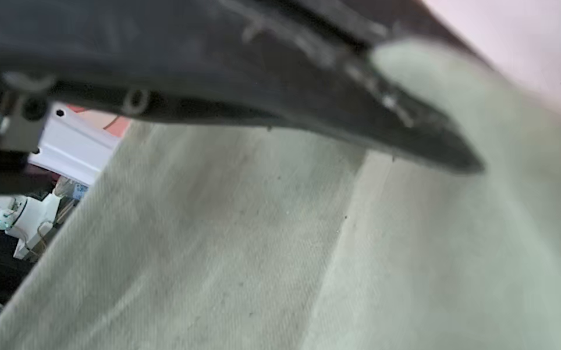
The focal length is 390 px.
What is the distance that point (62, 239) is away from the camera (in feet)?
0.41

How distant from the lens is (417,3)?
0.171ft

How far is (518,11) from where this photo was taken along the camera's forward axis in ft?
1.50

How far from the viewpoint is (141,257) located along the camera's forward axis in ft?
0.42

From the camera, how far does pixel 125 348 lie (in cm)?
12.1

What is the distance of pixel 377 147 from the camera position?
59 millimetres

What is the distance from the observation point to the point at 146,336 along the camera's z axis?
12.1 cm
